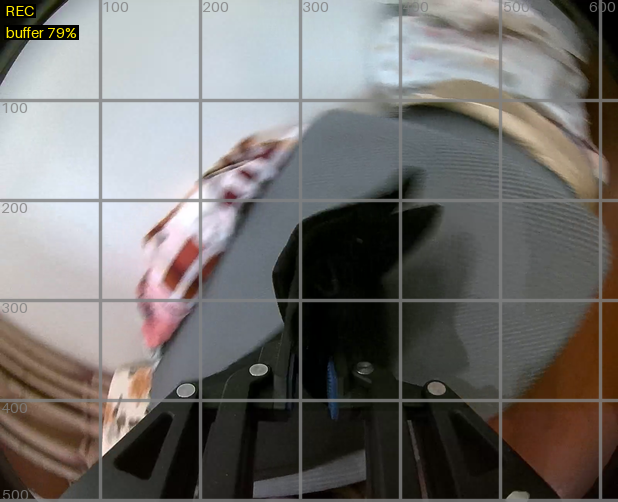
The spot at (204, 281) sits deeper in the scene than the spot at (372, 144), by 26 centimeters.
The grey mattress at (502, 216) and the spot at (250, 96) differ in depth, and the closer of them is the grey mattress at (502, 216).
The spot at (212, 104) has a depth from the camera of 49 centimeters.
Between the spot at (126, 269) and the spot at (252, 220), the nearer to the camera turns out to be the spot at (252, 220).
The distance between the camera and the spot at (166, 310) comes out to 58 centimeters.
